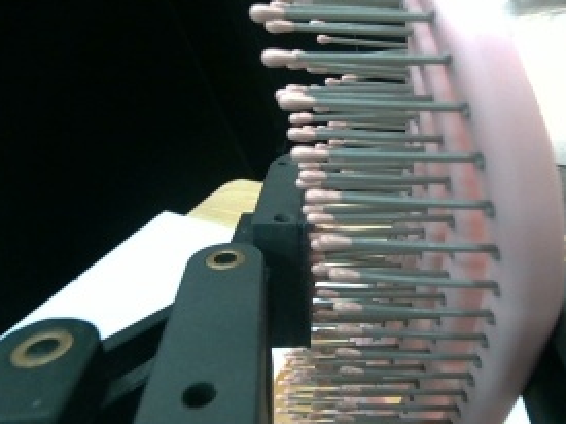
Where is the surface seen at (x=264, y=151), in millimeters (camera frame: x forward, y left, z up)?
(1406, 53, 189)

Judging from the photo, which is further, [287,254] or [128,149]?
[128,149]

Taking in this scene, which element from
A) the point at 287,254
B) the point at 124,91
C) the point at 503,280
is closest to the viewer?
the point at 503,280

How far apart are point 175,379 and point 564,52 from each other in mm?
2616

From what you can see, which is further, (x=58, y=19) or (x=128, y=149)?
(x=128, y=149)

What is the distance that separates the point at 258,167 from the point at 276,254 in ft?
4.552

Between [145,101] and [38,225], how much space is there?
14.97 inches

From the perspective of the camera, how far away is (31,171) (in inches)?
40.95

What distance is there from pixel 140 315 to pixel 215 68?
0.973 metres

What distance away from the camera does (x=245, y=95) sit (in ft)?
4.210

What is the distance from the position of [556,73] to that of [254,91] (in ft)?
5.067

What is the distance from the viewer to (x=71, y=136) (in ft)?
3.530

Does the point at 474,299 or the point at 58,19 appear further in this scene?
the point at 58,19

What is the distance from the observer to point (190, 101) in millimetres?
1273

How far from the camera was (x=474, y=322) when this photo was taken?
67mm

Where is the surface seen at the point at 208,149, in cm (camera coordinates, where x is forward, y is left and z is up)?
(134.5, 21.1, 18.5)

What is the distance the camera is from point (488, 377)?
0.218ft

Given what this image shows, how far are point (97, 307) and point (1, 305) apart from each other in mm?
739

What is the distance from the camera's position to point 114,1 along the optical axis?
3.546 ft

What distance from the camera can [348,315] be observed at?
0.278 feet

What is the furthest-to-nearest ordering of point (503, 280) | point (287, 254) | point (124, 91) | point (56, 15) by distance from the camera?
1. point (124, 91)
2. point (56, 15)
3. point (287, 254)
4. point (503, 280)

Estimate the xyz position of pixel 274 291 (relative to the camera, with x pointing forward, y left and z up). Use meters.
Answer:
(0.087, 0.001, -0.015)

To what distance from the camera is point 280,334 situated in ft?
0.295
